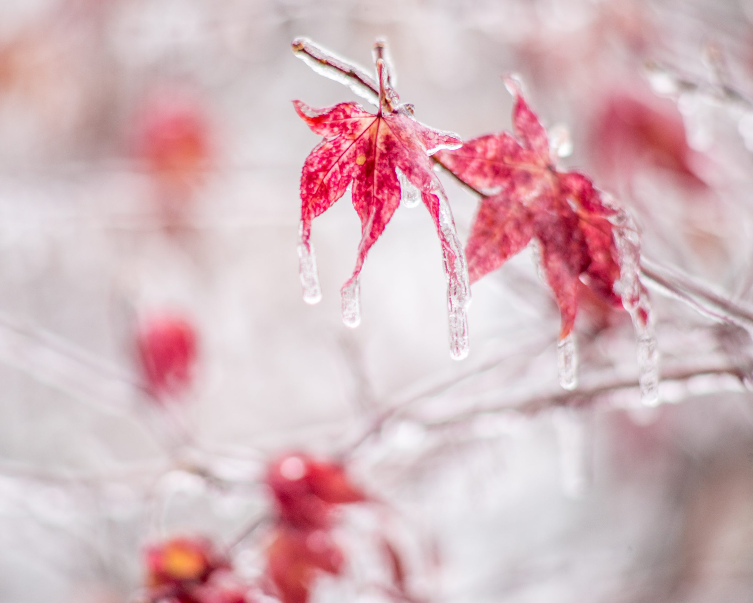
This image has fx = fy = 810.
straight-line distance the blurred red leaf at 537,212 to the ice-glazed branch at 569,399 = 70 millimeters.
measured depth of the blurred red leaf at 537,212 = 163 millimeters.
